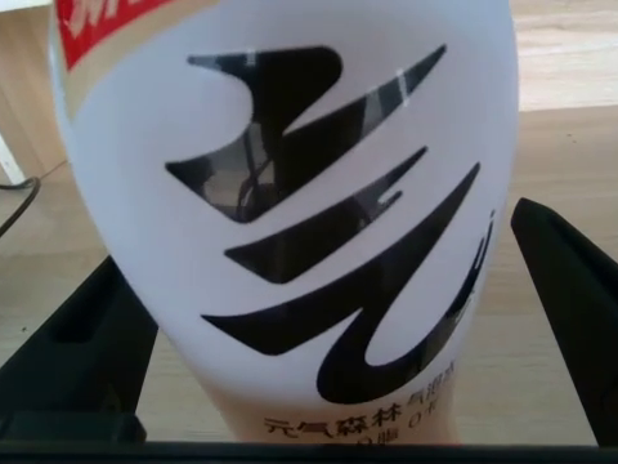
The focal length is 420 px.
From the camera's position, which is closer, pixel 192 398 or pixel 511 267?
pixel 192 398

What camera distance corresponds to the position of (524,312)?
0.200 meters

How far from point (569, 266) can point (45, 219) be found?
0.393 m

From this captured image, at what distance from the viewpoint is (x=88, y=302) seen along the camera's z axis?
0.268ft

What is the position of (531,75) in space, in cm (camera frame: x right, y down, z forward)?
(20.4, -14.3, 37.5)

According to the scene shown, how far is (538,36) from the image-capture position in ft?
1.170

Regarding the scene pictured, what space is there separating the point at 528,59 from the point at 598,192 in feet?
0.483

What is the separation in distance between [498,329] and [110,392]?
0.171 meters

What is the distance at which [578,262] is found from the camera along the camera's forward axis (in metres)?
0.089

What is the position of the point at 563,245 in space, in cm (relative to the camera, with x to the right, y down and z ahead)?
(5.8, 0.3, 9.4)

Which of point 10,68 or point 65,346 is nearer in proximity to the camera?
point 65,346

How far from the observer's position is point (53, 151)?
448mm

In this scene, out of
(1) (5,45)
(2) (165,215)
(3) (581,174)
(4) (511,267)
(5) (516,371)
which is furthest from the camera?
(1) (5,45)

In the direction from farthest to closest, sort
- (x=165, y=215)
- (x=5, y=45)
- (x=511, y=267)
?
(x=5, y=45)
(x=511, y=267)
(x=165, y=215)

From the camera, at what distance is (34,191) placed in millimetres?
407

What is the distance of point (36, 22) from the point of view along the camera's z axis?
0.404 m

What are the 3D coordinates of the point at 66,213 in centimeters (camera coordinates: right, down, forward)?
(-21.2, -1.6, 37.2)

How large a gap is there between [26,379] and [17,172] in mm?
425

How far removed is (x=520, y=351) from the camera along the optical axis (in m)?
0.180

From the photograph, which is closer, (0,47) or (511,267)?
(511,267)

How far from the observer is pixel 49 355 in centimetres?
7.1

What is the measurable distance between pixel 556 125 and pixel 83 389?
42.7 centimetres
